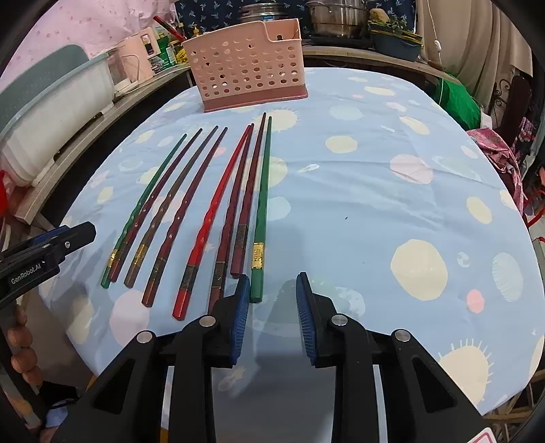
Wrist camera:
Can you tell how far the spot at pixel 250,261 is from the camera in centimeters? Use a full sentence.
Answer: Measured from the camera, the spot at pixel 250,261 is 14.2 cm away.
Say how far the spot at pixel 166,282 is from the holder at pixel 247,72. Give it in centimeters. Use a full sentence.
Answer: Taking depth into account, the spot at pixel 166,282 and the holder at pixel 247,72 are 31.1 cm apart.
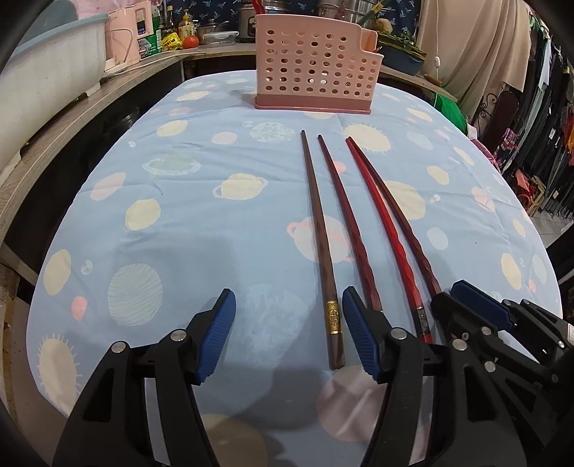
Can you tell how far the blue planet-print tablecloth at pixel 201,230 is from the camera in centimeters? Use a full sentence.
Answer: Measured from the camera, the blue planet-print tablecloth at pixel 201,230 is 15.1 cm away.
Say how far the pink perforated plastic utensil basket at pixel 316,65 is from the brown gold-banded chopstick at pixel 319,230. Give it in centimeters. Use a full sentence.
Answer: Taking depth into account, the pink perforated plastic utensil basket at pixel 316,65 and the brown gold-banded chopstick at pixel 319,230 are 23.3 cm apart.
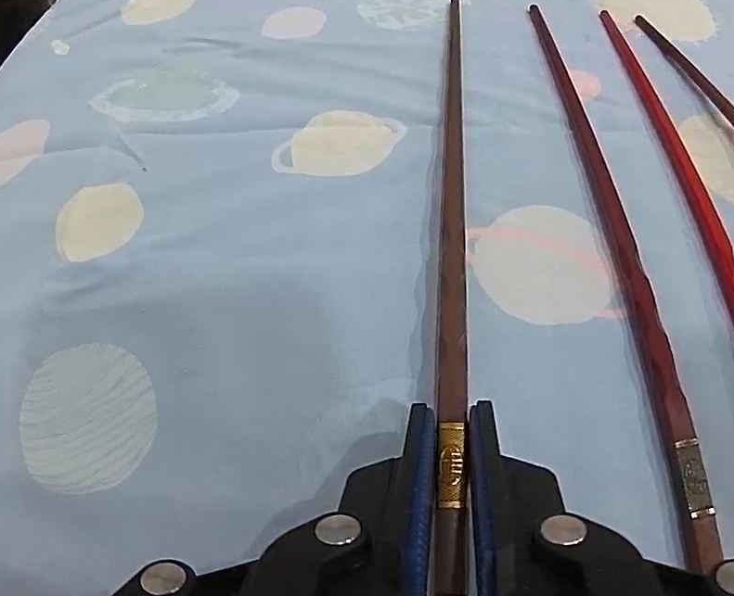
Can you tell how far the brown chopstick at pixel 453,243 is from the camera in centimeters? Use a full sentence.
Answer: Measured from the camera, the brown chopstick at pixel 453,243 is 15.7 cm away.
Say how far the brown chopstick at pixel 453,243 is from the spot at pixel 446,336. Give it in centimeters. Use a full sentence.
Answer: Taking depth into account, the brown chopstick at pixel 453,243 and the spot at pixel 446,336 are 2.9 cm apart.
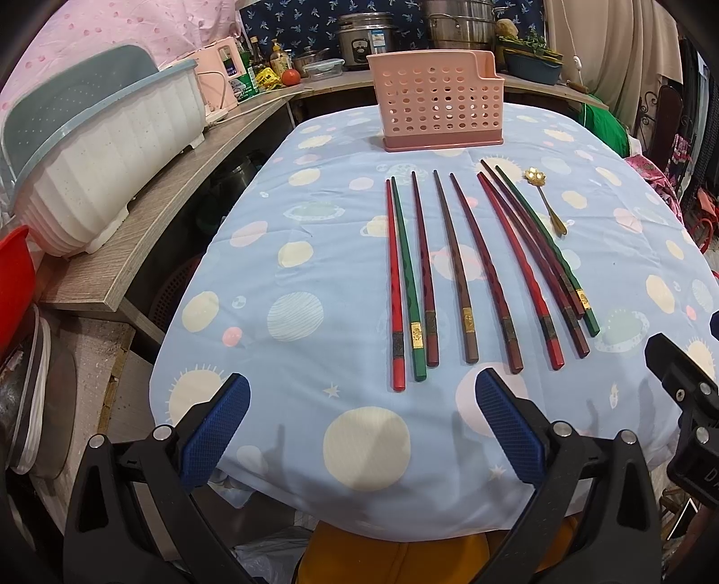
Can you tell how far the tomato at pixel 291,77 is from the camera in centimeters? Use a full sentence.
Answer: Measured from the camera, the tomato at pixel 291,77 is 79.2 cm away.
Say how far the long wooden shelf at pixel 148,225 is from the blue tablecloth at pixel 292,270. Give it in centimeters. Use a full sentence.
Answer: Taking depth into account, the long wooden shelf at pixel 148,225 and the blue tablecloth at pixel 292,270 are 18.6 cm apart.
